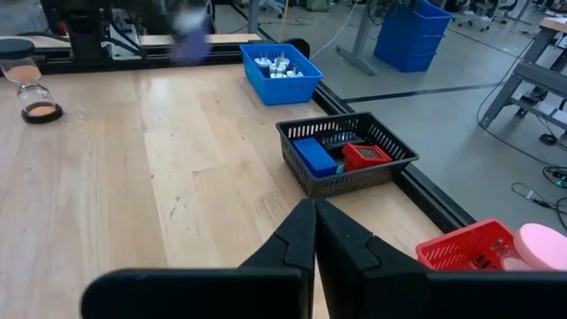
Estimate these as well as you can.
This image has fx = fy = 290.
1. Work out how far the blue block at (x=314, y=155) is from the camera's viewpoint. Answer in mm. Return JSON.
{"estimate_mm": 372}
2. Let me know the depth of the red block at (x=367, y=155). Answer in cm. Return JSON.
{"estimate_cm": 37.4}
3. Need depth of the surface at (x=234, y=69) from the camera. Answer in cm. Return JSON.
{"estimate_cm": 60.4}
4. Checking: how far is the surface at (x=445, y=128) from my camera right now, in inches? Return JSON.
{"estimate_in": 88.8}
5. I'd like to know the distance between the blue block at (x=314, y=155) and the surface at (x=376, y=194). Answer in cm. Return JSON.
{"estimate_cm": 9.9}
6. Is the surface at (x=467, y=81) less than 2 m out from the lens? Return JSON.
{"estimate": false}
